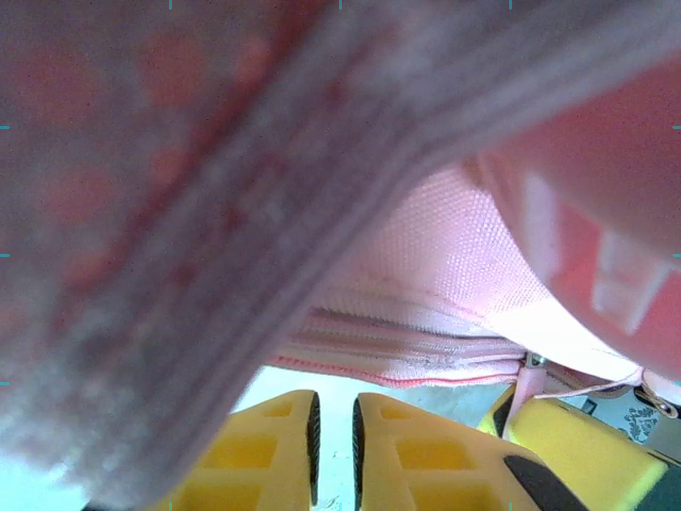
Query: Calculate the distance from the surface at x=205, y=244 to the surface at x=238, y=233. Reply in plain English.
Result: Measured point to point, the surface at x=205, y=244 and the surface at x=238, y=233 are 0.5 centimeters apart.
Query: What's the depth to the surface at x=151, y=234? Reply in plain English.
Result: Measured from the camera, the surface at x=151, y=234 is 6.1 centimeters away.
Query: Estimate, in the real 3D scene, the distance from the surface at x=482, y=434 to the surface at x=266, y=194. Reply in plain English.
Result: In the real scene, the surface at x=482, y=434 and the surface at x=266, y=194 are separated by 5.4 centimeters, point to point.
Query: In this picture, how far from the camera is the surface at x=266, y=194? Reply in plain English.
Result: From the viewpoint of this photo, the surface at x=266, y=194 is 6.3 centimeters away.
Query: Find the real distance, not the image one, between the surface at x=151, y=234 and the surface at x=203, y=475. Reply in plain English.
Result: The distance from the surface at x=151, y=234 to the surface at x=203, y=475 is 3.6 centimeters.
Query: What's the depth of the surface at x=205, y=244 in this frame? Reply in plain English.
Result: The range from the camera to the surface at x=205, y=244 is 6.2 centimeters.
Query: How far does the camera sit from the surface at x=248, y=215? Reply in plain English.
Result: In camera coordinates, the surface at x=248, y=215 has a depth of 6.3 centimeters.
